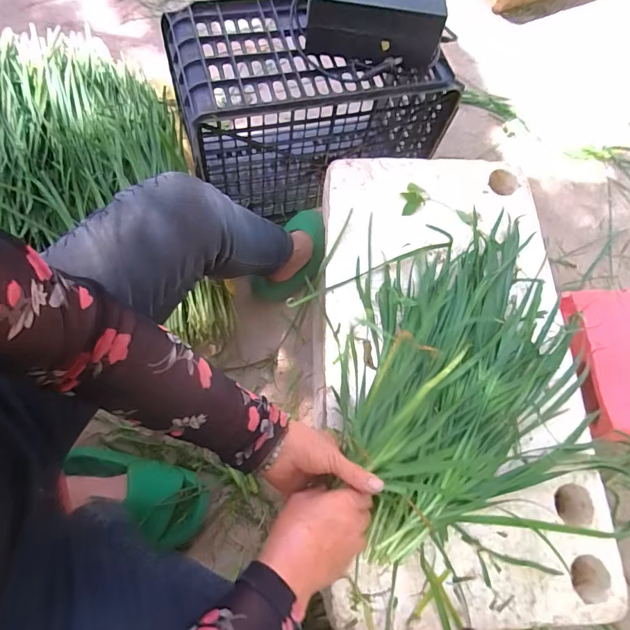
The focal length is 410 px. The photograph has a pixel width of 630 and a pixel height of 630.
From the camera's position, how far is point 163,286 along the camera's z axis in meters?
0.43

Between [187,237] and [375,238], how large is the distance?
314 millimetres

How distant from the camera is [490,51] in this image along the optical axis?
1323mm

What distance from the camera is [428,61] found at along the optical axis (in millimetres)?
661

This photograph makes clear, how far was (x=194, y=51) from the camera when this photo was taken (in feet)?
2.08

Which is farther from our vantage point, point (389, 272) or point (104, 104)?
point (104, 104)

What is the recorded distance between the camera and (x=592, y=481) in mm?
563

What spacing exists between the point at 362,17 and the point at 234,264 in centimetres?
41.9

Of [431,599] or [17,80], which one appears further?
[17,80]

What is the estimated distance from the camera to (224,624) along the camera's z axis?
12.19 inches

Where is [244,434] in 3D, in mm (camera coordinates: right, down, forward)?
(-66, 110, 382)

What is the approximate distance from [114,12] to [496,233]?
1.17 metres

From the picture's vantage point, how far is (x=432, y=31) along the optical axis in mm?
618

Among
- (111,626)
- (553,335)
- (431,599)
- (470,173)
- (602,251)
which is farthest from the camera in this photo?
(602,251)

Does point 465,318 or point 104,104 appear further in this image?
point 104,104

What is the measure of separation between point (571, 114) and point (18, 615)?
5.970 ft

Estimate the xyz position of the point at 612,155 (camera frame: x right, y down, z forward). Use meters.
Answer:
(0.785, -0.423, 1.096)

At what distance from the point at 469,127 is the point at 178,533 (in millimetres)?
1124

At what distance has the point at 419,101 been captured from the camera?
27.36 inches

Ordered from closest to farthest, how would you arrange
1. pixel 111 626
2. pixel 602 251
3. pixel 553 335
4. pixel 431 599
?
1. pixel 111 626
2. pixel 431 599
3. pixel 553 335
4. pixel 602 251

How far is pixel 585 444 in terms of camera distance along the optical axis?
56.7 centimetres

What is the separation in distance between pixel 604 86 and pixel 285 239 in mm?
1421

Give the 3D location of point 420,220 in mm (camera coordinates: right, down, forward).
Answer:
(166, -152, 650)
